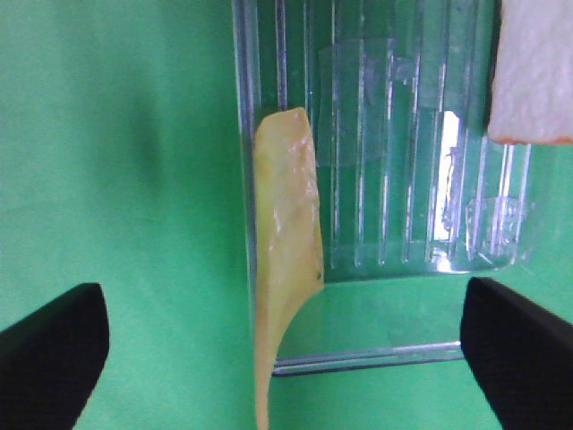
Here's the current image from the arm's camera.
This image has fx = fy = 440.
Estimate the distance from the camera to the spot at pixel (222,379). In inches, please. 8.3 in
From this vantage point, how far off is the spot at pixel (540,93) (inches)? 6.2 in
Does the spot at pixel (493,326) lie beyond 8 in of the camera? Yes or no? no
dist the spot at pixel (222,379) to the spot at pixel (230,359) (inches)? 0.4 in
